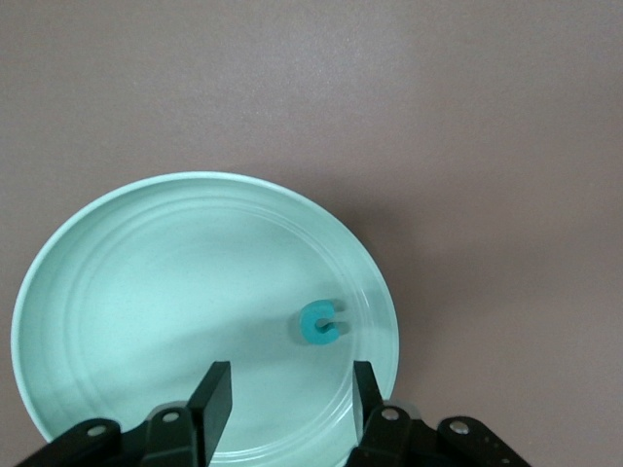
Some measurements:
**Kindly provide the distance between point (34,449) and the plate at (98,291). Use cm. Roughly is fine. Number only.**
11

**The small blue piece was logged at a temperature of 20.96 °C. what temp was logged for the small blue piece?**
20.96 °C

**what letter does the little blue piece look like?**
a letter C

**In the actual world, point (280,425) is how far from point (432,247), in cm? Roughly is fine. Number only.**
14

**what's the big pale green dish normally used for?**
serving or holding food

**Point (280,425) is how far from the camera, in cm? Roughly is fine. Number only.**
23

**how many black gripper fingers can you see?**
There are two black gripper fingers in view.

